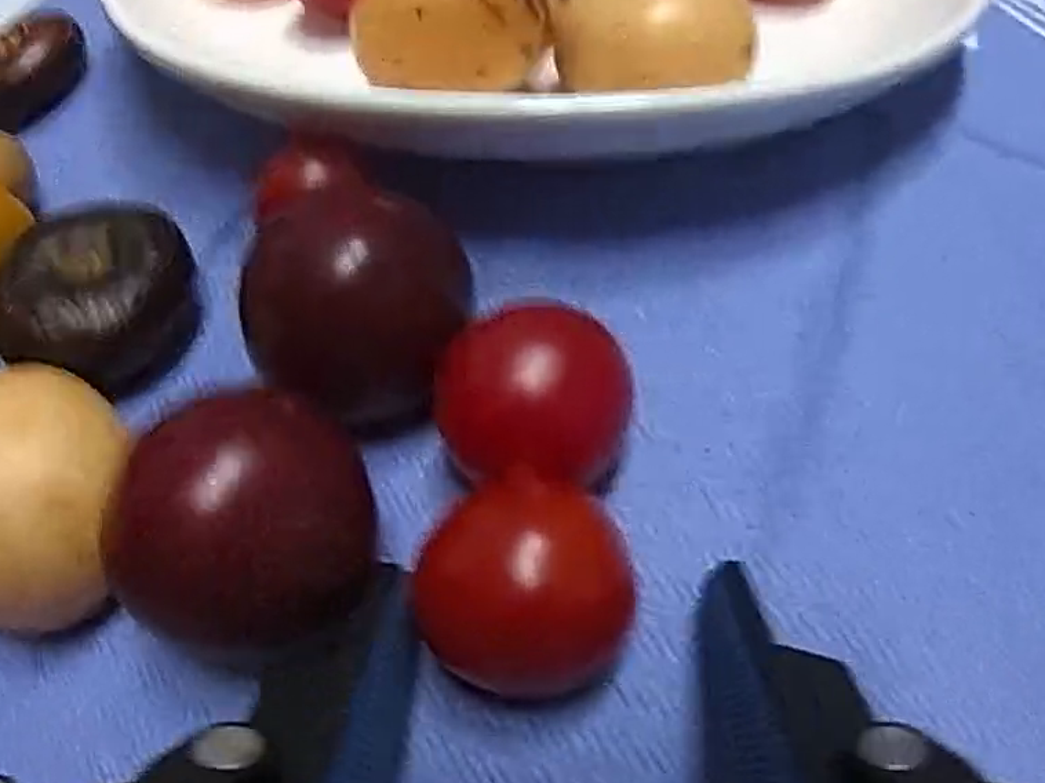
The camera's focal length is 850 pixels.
How far are the pale round fruit at (x=14, y=470) and the small red fruit at (x=527, y=594) from each other, in inches? Roughly is fine.
Approx. 3 in
i wonder if the small red fruit at (x=527, y=594) is wider than 2.1 in
True or false?
False
What's the depth to the pale round fruit at (x=14, y=470), in inches? Roughly is fine.
Approx. 4 in
